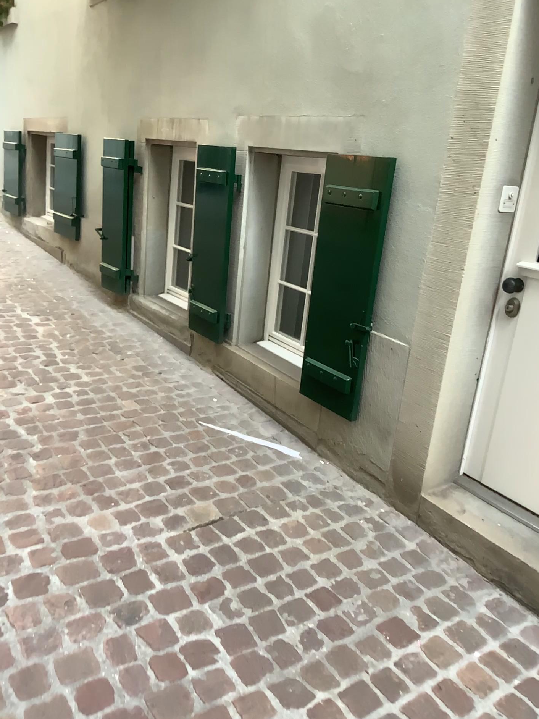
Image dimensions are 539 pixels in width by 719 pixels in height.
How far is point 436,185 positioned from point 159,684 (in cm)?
170

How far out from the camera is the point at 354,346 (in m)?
2.44

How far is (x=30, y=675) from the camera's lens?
4.86 feet

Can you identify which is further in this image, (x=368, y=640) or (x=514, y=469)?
(x=514, y=469)

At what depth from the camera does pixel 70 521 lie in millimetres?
2055

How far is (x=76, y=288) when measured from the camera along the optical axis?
4.74 metres

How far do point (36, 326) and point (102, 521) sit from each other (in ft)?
6.88

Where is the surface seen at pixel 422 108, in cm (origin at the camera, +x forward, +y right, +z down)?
(209, 53, -86)

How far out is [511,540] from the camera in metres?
2.03

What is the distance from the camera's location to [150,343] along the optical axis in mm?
3838

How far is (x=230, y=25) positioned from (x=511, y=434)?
2.40 m

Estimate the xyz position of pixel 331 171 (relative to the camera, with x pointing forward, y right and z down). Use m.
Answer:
(2.38, 0.24, -0.73)

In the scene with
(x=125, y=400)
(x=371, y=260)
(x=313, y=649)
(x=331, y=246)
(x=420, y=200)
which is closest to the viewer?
(x=313, y=649)

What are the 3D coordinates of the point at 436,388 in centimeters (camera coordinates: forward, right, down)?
(216, 59, 10)

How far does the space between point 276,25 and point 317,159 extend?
62cm

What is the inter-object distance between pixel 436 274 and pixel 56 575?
1.55 metres

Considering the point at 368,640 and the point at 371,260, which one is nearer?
the point at 368,640

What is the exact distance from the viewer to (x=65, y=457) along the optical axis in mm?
2430

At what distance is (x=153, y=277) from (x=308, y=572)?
276 centimetres

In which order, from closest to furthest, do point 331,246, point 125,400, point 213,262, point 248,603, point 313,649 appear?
1. point 313,649
2. point 248,603
3. point 331,246
4. point 125,400
5. point 213,262

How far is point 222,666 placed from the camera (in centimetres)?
159

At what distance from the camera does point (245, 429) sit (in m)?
2.89
